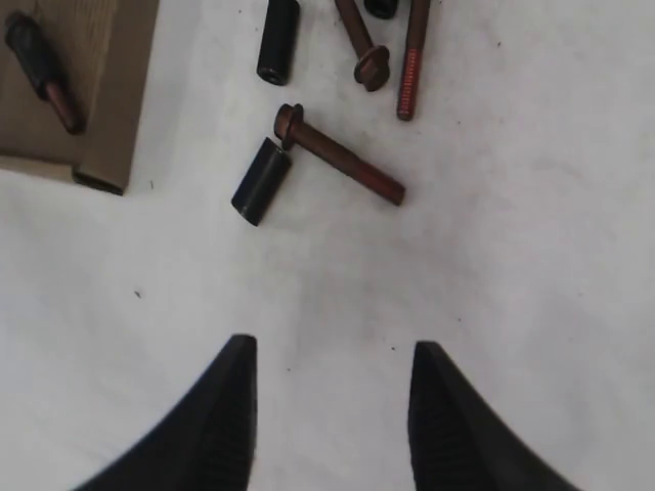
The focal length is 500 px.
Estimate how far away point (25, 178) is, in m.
0.26
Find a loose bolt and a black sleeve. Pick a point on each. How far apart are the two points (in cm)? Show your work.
Loose bolt: pixel (338, 152), depth ≈ 21.7 cm
Black sleeve: pixel (260, 181), depth ≈ 22.7 cm
Difference across the image ≈ 3.7 cm
Depth difference = 22.7 - 21.7 = 1.0 cm
Distance = sqrt(difference across the image^2 + depth difference^2) = sqrt(3.7^2 + 1.0^2) = 3.8 cm
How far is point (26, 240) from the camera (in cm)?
25.8
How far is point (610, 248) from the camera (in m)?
0.20
